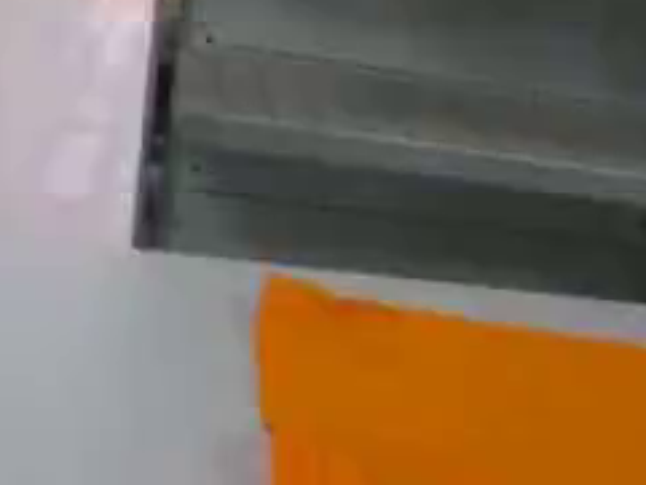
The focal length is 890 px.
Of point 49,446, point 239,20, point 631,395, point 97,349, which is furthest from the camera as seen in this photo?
point 239,20

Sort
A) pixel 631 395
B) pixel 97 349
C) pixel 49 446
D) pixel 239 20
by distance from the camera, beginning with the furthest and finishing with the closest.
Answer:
pixel 239 20 > pixel 631 395 > pixel 97 349 > pixel 49 446

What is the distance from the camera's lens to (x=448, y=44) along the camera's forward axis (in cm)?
142.2

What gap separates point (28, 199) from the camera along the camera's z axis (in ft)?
5.392

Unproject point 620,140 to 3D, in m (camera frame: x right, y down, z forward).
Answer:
(0.429, -0.145, 1.308)

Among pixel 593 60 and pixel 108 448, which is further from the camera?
pixel 593 60

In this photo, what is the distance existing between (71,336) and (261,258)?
109.5 cm

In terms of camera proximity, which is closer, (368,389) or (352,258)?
(368,389)

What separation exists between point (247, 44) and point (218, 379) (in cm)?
107.3

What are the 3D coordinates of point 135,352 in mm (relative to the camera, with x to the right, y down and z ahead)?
(-81, 48, 377)

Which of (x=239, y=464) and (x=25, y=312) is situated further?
(x=25, y=312)

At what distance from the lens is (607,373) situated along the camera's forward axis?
1.442 feet

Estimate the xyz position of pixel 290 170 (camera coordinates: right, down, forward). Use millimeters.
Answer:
(-53, -113, 1429)

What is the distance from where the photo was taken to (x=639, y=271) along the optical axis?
159.8 cm

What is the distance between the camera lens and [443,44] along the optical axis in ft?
4.662

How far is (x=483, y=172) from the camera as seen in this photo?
1.109m

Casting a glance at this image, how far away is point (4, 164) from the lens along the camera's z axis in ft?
5.317

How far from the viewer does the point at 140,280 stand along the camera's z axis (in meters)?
0.447

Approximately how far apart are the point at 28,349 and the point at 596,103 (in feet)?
4.260

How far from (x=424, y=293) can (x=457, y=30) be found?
998mm

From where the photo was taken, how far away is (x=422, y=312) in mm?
465

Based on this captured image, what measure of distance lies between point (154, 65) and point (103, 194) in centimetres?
78.7

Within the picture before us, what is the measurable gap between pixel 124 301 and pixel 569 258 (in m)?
1.258
